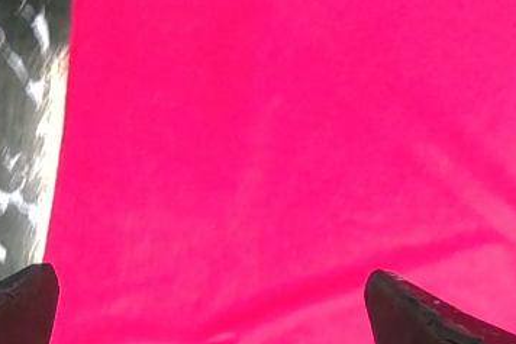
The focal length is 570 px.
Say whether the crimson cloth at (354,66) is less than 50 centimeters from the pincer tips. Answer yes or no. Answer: yes
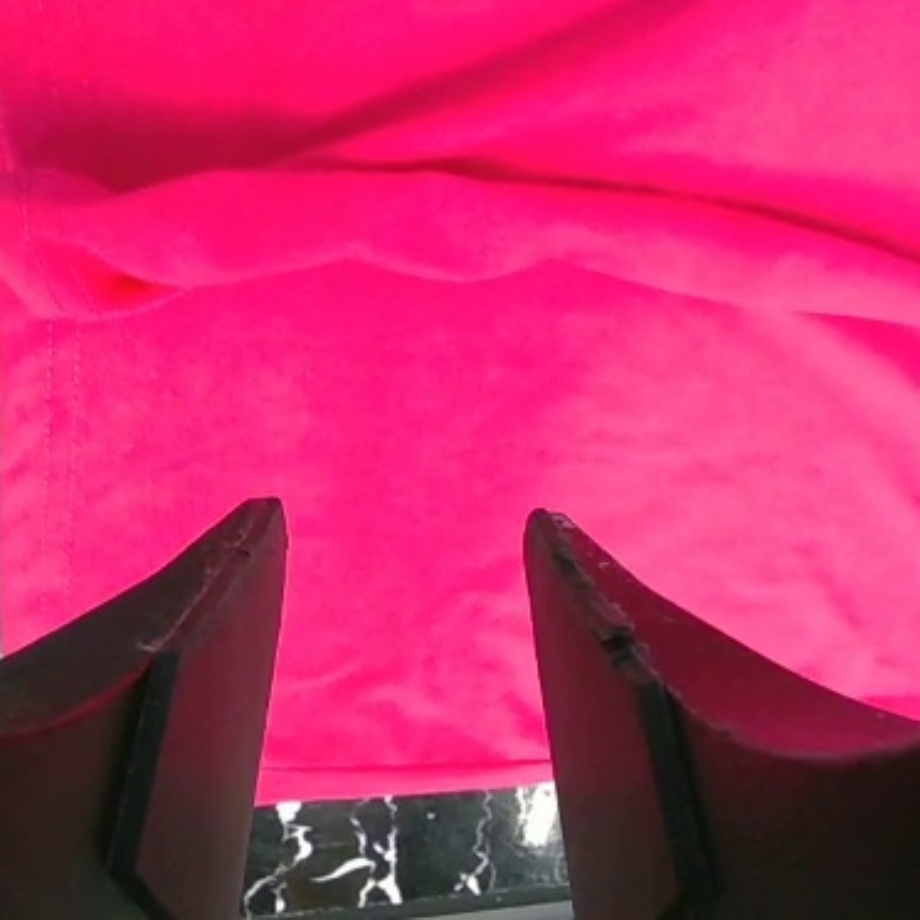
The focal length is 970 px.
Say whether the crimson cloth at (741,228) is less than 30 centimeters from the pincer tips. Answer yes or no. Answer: yes
